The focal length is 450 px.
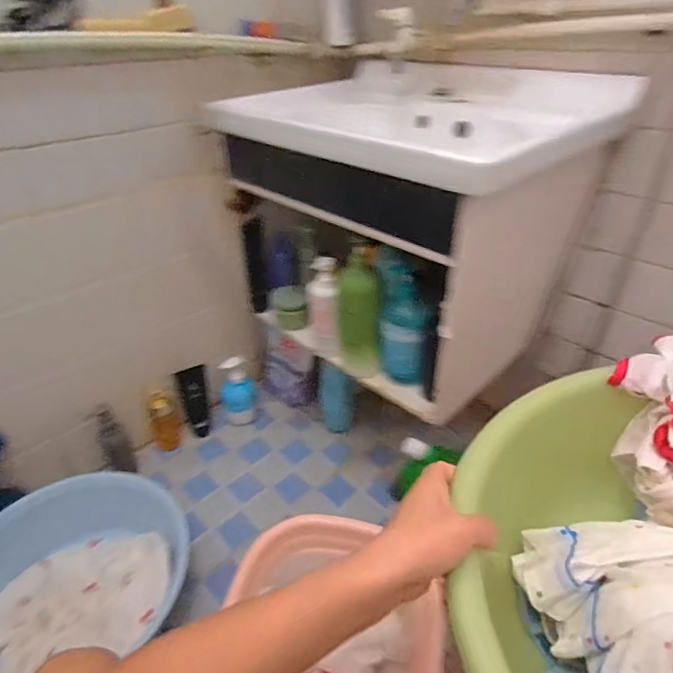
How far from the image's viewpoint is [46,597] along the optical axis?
2.677 feet

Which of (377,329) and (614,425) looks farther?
(377,329)

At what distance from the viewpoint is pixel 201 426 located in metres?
1.180

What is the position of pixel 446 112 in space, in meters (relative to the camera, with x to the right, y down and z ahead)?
(0.211, -0.427, 0.867)

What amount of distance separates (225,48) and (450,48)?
44.4 cm

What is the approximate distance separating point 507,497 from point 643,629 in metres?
0.179

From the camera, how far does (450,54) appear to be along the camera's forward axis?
0.876 metres

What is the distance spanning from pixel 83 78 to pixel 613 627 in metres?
1.005

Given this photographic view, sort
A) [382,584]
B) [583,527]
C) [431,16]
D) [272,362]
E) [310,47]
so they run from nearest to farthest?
[382,584] → [583,527] → [431,16] → [310,47] → [272,362]

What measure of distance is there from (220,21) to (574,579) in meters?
1.135

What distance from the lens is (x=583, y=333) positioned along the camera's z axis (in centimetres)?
91.9

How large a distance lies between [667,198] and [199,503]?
3.590 feet

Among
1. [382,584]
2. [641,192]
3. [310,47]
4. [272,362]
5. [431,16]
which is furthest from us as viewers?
[272,362]

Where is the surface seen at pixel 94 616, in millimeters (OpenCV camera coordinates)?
(-428, 494, 803)

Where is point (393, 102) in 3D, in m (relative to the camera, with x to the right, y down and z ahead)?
(0.112, -0.456, 0.887)

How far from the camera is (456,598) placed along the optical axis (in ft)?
0.980

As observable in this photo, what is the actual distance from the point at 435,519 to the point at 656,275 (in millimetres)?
753

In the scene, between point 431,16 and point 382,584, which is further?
point 431,16

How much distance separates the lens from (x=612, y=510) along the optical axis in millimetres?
477

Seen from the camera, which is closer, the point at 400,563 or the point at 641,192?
the point at 400,563

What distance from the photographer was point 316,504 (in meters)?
1.012

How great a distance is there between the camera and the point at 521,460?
461mm

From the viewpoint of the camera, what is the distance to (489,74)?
87.2 centimetres
